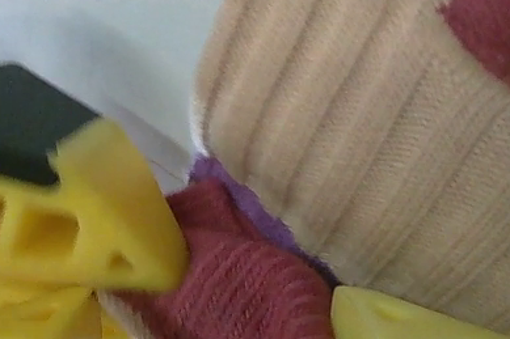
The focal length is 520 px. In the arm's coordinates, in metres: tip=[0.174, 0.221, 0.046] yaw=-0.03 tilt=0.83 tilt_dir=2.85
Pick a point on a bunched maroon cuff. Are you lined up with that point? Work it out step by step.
Bunched maroon cuff: at (251, 313)
Spot straight below the gripper: (227, 306)
Gap right in the image ≈ 0.003 m
Gap up in the image ≈ 0.000 m
Image right, in the arm's axes = (cos(yaw), sin(yaw)) = (cos(-0.03), sin(-0.03)) = (1.000, -0.030)
Image up, in the arm's axes = (-sin(yaw), cos(yaw)) = (0.030, 1.000)
Move = gap right × image right + gap up × image up = 0.003 × (1.000, -0.030) + 0.000 × (0.030, 1.000) = (0.003, 0.000) m
Goal = tip + move = (0.174, 0.221) + (0.003, 0.000) = (0.177, 0.221) m
Distance to move = √(0.003² + 0.000²) = 0.003 m
Lined up (within 0.02 m)? 0.003 < 0.02, so yes
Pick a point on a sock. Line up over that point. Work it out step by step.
Sock: at (421, 77)
Spot straight below the gripper: (227, 306)
Gap right in the image ≈ 0.017 m
Gap up in the image ≈ 0.043 m
Image right, in the arm's axes = (cos(yaw), sin(yaw)) = (cos(-0.03), sin(-0.03)) = (1.000, -0.030)
Image up, in the arm's axes = (-sin(yaw), cos(yaw)) = (0.030, 1.000)
Move = gap right × image right + gap up × image up = 0.017 × (1.000, -0.030) + 0.043 × (0.030, 1.000) = (0.018, 0.042) m
Goal = tip + move = (0.174, 0.221) + (0.018, 0.042) = (0.192, 0.263) m
Distance to move = √(0.018² + 0.042²) = 0.046 m
Lined up before moving (within 0.02 m)? 0.046 ≥ 0.02, so no
